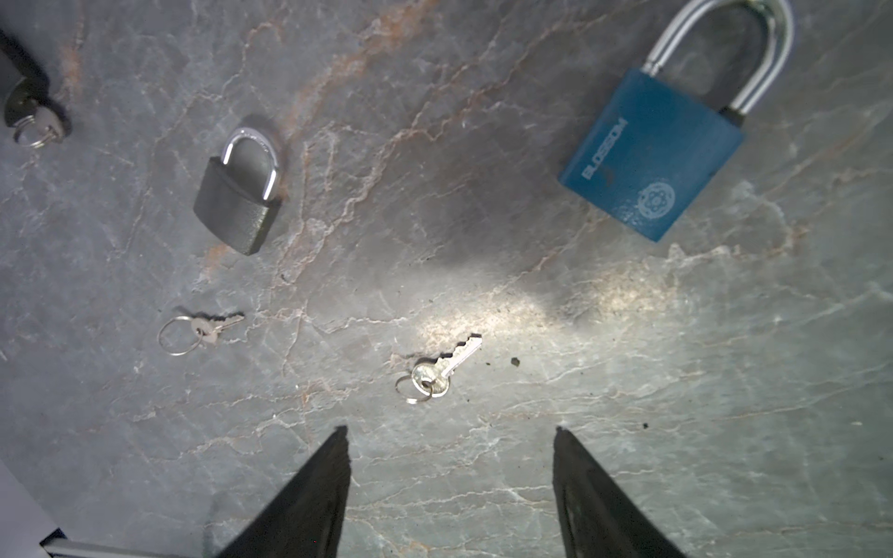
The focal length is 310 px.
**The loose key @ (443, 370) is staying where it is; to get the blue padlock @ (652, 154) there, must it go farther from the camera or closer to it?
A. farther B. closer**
A

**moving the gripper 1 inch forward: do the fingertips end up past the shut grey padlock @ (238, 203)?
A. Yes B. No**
B

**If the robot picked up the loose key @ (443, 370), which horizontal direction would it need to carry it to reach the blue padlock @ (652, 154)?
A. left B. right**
B

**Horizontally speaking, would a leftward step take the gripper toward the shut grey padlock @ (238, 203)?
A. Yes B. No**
A

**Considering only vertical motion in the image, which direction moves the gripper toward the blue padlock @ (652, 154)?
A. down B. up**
B

